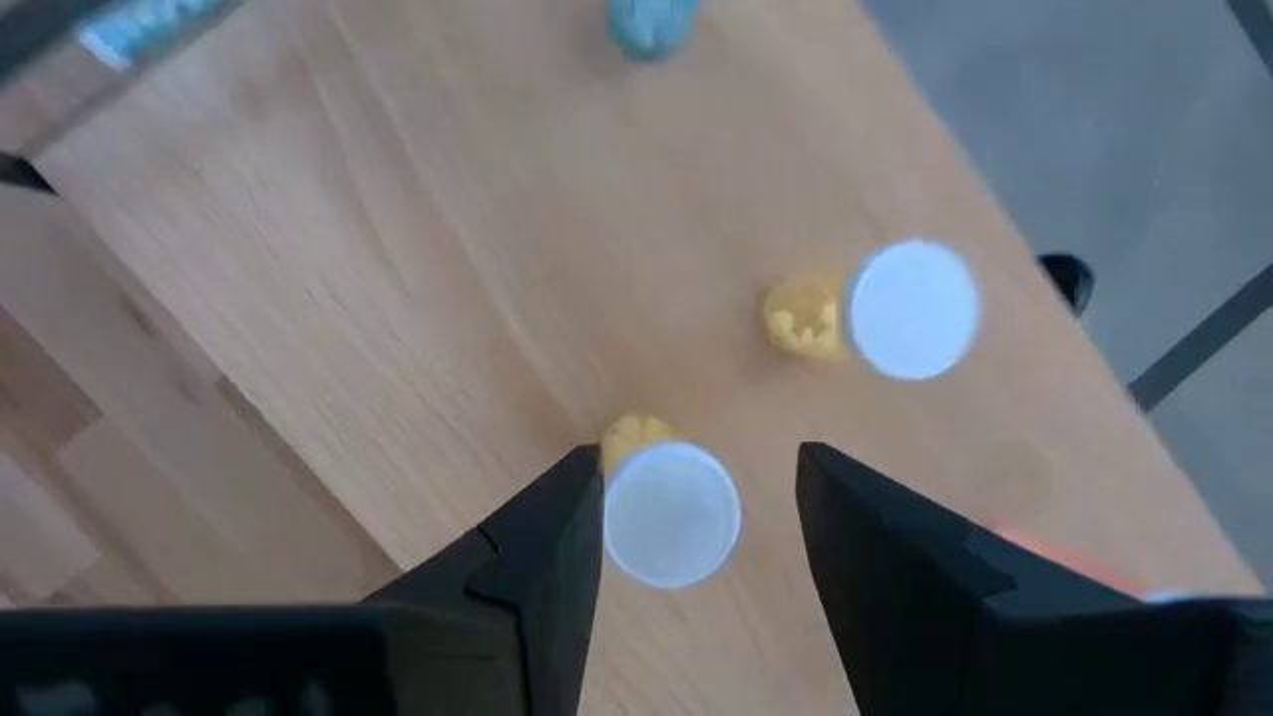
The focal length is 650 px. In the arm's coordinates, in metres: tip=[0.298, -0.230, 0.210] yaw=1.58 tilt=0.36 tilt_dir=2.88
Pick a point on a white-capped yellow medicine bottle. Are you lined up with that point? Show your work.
White-capped yellow medicine bottle: at (667, 506)
Going straight down, the gripper lands at: (704, 460)
Gap right in the image ~ -0.007 m
Gap up in the image ~ -0.009 m
Image right, in the arm's axes = (cos(yaw), sin(yaw)) = (cos(1.58), sin(1.58)) = (-0.009, 1.000)
Image up, in the arm's axes = (-sin(yaw), cos(yaw)) = (-1.000, -0.009)
Move = gap right * image right + gap up * image up = -0.007 * (-0.009, 1.000) + (-0.009) * (-1.000, -0.009) = (0.009, -0.007) m
Target = tip + move = (0.298, -0.230) + (0.009, -0.007) = (0.307, -0.237) m
Length of the move = sqrt(0.009**2 + (-0.007)**2) = 0.011 m
Lined up (within 0.02 m)? 0.011 < 0.02, so yes
